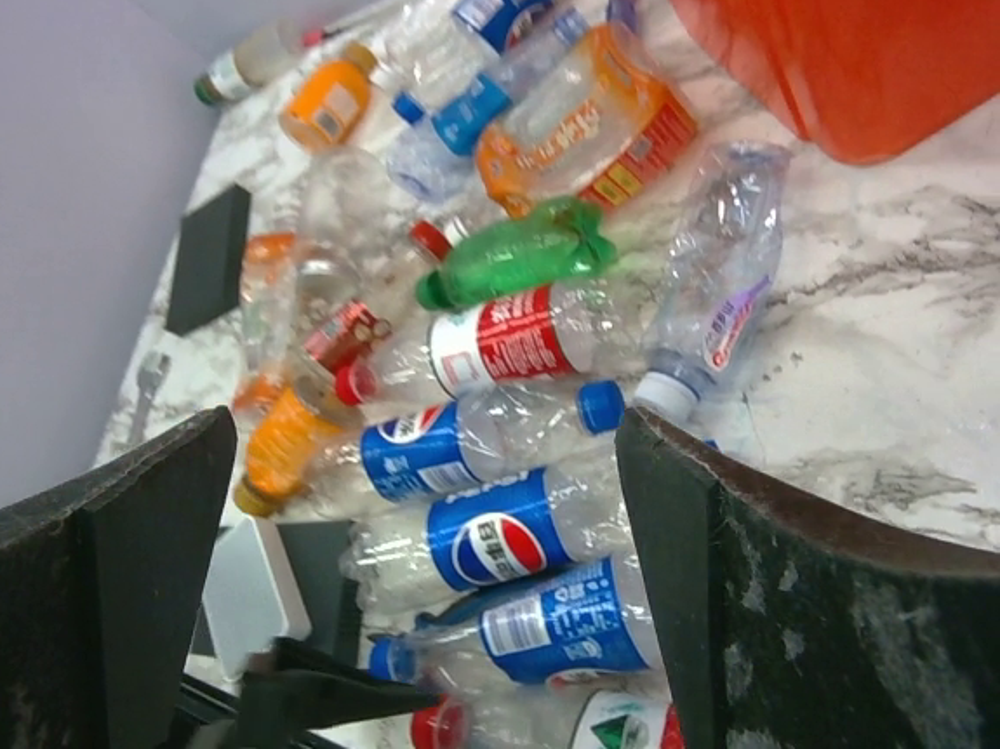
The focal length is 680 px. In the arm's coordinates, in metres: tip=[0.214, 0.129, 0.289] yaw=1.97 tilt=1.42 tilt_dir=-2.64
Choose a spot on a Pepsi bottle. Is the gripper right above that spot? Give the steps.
Pepsi bottle: pixel (541, 518)
Going straight down, the gripper lands at: (750, 591)
Gap right in the picture ~ -0.088 m
Gap up in the picture ~ 0.040 m
Picture right, in the arm's axes = (cos(yaw), sin(yaw)) = (cos(1.97), sin(1.97)) = (-0.389, 0.921)
Picture up, in the arm's axes = (-sin(yaw), cos(yaw)) = (-0.921, -0.389)
Move = gap right * picture right + gap up * picture up = -0.088 * (-0.389, 0.921) + 0.040 * (-0.921, -0.389) = (-0.003, -0.097) m
Goal = tip + move = (0.214, 0.129) + (-0.003, -0.097) = (0.211, 0.032) m
Distance to move = sqrt((-0.003)**2 + (-0.097)**2) = 0.097 m
Lined up (within 0.02 m)? 0.097 >= 0.02, so no
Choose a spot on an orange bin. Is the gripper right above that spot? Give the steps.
Orange bin: pixel (854, 19)
Going straight down, the gripper lands at: (750, 591)
Gap right in the picture ~ 0.124 m
Gap up in the picture ~ 0.214 m
Picture right, in the arm's axes = (cos(yaw), sin(yaw)) = (cos(1.97), sin(1.97)) = (-0.389, 0.921)
Picture up, in the arm's axes = (-sin(yaw), cos(yaw)) = (-0.921, -0.389)
Move = gap right * picture right + gap up * picture up = 0.124 * (-0.389, 0.921) + 0.214 * (-0.921, -0.389) = (-0.245, 0.031) m
Goal = tip + move = (0.214, 0.129) + (-0.245, 0.031) = (-0.031, 0.160) m
Distance to move = sqrt((-0.245)**2 + 0.031**2) = 0.247 m
Lined up (within 0.02 m)? 0.247 >= 0.02, so no
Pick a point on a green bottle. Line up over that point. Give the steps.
Green bottle: pixel (515, 254)
Going straight down, the gripper lands at: (750, 591)
Gap right in the picture ~ -0.090 m
Gap up in the picture ~ 0.215 m
Picture right, in the arm's axes = (cos(yaw), sin(yaw)) = (cos(1.97), sin(1.97)) = (-0.389, 0.921)
Picture up, in the arm's axes = (-sin(yaw), cos(yaw)) = (-0.921, -0.389)
Move = gap right * picture right + gap up * picture up = -0.090 * (-0.389, 0.921) + 0.215 * (-0.921, -0.389) = (-0.163, -0.167) m
Goal = tip + move = (0.214, 0.129) + (-0.163, -0.167) = (0.051, -0.038) m
Distance to move = sqrt((-0.163)**2 + (-0.167)**2) = 0.233 m
Lined up already (within 0.02 m)? 0.233 >= 0.02, so no
